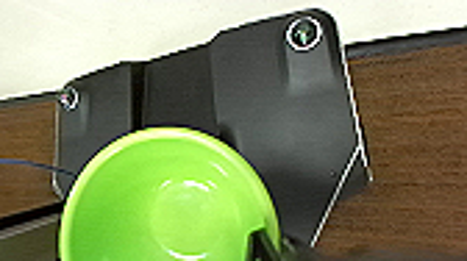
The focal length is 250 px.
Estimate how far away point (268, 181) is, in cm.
40.6
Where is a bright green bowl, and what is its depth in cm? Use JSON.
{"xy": [168, 201], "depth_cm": 17.7}
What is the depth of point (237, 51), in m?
0.457
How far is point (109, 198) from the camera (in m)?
0.168
